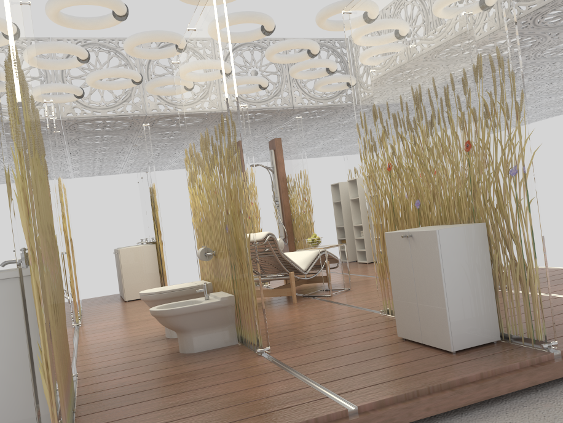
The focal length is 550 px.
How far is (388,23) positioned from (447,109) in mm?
938

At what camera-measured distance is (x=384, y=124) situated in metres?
4.22

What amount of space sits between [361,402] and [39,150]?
199cm

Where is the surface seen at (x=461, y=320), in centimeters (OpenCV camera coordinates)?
(105, 64, 315)

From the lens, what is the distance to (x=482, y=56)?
3.14 m

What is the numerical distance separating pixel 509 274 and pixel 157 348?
2.79 metres

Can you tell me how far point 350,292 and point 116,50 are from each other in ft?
17.3

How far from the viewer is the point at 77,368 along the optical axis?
4080 mm

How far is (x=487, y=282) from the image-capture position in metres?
3.23

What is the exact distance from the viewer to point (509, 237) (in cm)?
309

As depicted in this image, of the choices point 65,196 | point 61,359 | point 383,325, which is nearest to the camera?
point 61,359

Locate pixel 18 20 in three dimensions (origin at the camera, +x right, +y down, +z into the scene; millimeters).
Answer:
(-1163, -841, 2453)

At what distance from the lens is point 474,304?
3189 mm

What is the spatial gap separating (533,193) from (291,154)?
6709mm

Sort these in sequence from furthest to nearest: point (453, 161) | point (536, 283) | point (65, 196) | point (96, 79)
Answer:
point (96, 79) → point (65, 196) → point (453, 161) → point (536, 283)

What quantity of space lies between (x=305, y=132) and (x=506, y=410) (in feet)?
32.2

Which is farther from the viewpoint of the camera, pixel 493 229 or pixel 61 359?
pixel 493 229

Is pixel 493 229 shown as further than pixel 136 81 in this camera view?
No

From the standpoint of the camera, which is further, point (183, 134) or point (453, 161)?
point (183, 134)

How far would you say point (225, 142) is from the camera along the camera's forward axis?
3894 millimetres

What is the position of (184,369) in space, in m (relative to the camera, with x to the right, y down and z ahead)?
(-0.64, 1.05, 3.61)

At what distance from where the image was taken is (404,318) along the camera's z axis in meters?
3.57

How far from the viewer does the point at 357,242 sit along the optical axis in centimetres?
958
